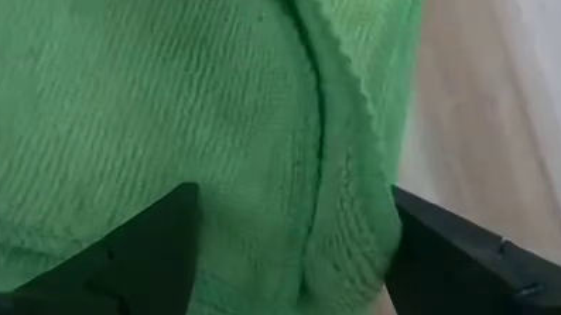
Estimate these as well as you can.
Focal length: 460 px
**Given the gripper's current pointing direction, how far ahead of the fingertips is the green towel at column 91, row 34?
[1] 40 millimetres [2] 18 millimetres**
2

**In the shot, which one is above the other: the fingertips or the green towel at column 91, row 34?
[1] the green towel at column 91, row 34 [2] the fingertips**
1

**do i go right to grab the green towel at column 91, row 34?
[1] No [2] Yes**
1

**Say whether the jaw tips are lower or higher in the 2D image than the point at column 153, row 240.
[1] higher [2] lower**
1

